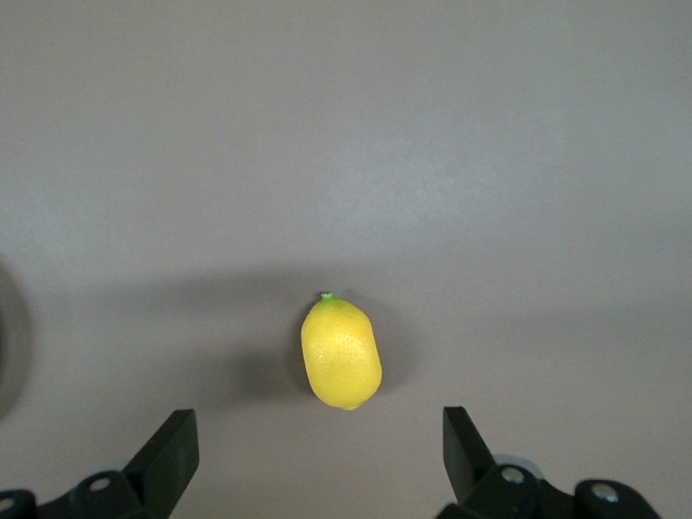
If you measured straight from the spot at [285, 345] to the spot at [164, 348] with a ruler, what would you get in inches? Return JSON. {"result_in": 4.1}
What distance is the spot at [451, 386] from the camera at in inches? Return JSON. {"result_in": 14.2}
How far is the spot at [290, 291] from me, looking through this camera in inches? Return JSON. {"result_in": 13.9}
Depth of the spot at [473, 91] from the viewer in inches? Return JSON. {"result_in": 13.6}
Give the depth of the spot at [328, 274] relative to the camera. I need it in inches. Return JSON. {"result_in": 13.9}
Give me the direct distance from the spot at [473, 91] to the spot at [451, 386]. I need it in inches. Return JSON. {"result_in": 9.8}
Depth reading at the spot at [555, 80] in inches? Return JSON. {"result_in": 13.6}
